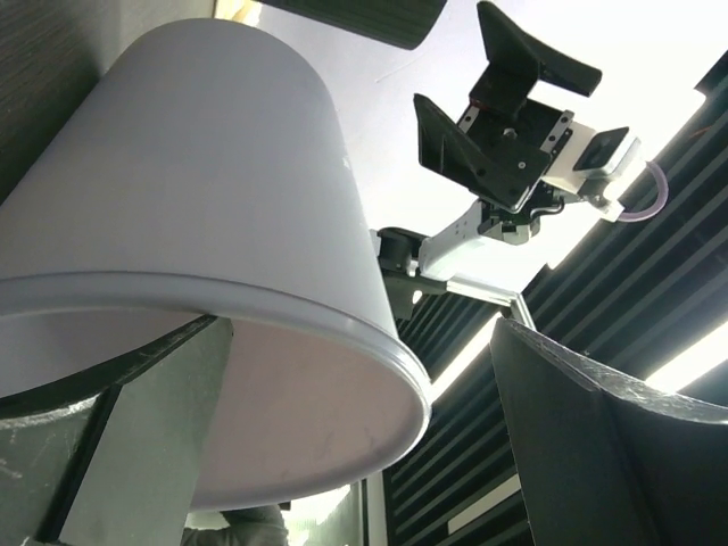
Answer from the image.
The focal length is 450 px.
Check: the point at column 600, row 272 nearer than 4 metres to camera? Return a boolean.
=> true
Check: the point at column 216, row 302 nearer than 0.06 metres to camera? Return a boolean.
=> false
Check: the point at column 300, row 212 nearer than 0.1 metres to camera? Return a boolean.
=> false
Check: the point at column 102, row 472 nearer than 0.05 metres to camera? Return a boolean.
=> false
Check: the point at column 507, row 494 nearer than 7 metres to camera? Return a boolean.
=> true
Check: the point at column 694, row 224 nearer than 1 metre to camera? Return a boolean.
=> false
